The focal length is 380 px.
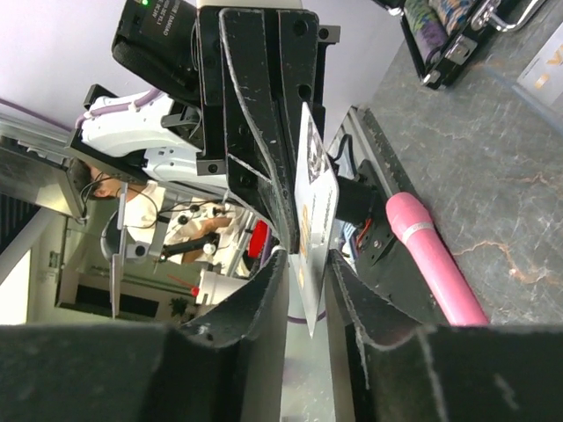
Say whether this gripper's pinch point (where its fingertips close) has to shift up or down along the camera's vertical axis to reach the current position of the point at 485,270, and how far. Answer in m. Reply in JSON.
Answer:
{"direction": "down", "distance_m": 0.035}

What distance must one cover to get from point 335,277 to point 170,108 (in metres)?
0.321

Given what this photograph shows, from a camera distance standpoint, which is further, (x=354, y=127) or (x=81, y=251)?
(x=81, y=251)

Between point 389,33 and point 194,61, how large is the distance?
556mm

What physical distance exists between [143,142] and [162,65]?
20.1 cm

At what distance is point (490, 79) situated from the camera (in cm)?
39.1

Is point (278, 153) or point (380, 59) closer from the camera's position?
point (278, 153)

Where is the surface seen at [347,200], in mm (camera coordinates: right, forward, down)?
(94, 528, -14)

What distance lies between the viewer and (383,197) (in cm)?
52.9

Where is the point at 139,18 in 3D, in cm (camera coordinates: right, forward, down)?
(-9.2, 25.5, -12.6)

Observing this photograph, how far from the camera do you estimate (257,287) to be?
0.102 metres

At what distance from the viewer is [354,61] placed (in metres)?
0.730

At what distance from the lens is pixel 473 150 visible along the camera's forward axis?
385 millimetres

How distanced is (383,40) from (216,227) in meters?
1.021

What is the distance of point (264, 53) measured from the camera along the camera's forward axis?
0.192m

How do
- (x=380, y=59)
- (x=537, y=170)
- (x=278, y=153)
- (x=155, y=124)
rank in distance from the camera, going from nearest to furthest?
1. (x=278, y=153)
2. (x=537, y=170)
3. (x=155, y=124)
4. (x=380, y=59)

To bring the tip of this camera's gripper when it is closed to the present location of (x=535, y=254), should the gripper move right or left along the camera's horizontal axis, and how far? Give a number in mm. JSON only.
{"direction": "right", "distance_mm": 188}

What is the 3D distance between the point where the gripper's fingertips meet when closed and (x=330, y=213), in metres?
0.038

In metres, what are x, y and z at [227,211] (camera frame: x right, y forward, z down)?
(-0.210, 1.521, 0.002)

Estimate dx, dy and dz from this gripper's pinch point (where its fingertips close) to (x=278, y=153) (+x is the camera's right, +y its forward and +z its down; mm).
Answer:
(-11, 33, -45)

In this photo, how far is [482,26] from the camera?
394mm

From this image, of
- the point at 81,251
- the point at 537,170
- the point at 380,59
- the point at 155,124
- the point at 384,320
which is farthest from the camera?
the point at 81,251

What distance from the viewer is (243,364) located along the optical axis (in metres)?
0.049

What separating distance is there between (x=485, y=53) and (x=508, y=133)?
0.414 feet

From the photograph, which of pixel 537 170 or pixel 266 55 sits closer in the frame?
pixel 266 55

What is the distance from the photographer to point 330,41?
217 millimetres

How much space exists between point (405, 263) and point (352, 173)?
268 millimetres
